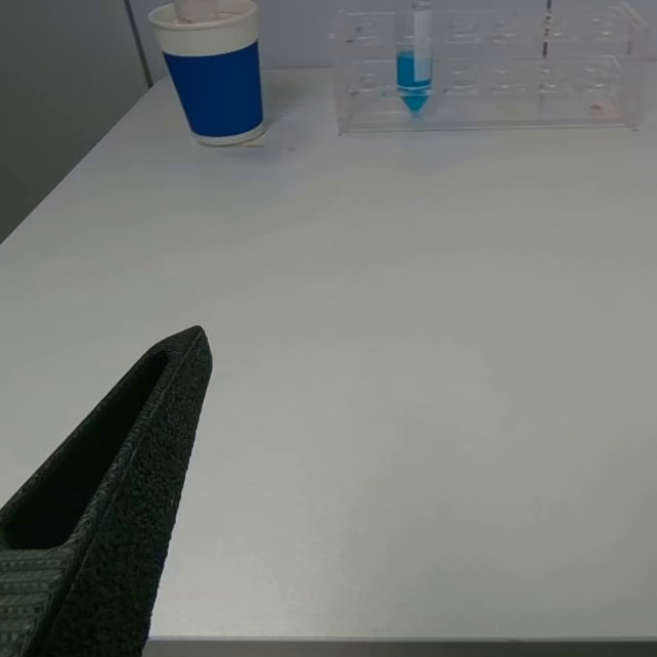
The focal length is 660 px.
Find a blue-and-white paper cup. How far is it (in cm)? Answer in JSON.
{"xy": [215, 69], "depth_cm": 48.2}
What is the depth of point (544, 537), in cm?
24.0
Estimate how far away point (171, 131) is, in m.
0.559
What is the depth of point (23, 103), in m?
0.733
